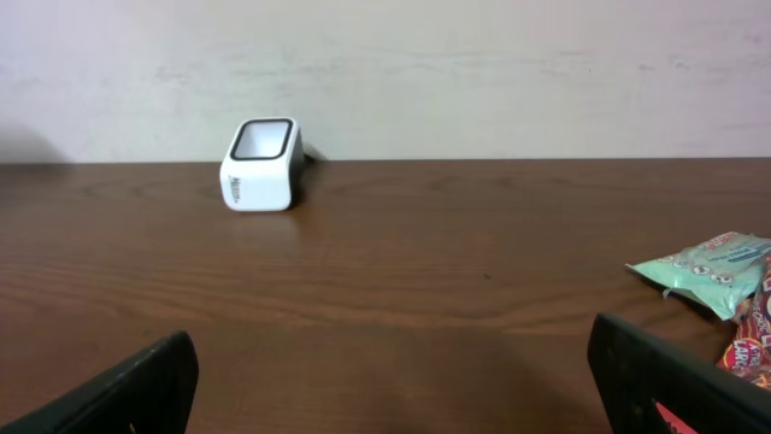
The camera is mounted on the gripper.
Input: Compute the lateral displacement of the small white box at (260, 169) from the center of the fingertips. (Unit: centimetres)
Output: 15.0 cm left
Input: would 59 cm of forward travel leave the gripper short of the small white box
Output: No
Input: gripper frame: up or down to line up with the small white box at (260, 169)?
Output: Down
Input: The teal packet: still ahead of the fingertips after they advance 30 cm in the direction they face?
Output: No
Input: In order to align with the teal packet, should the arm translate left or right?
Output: Right
